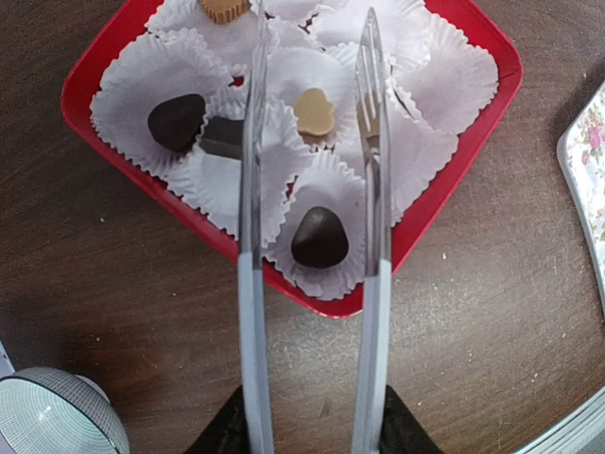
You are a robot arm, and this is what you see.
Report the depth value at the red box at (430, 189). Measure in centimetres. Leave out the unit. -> 16.1
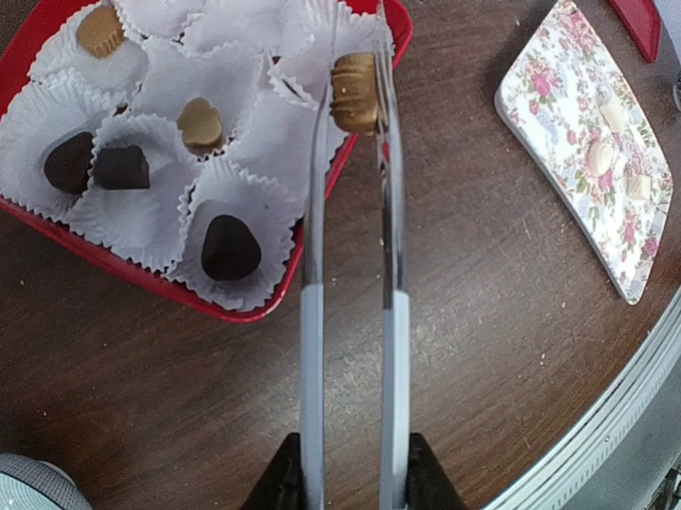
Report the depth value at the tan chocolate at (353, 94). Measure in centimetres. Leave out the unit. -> 9.9
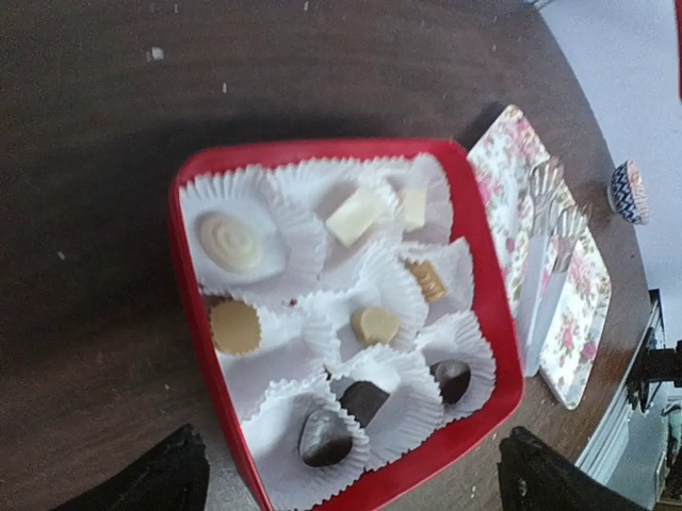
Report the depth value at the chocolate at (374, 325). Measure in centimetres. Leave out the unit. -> 21.5
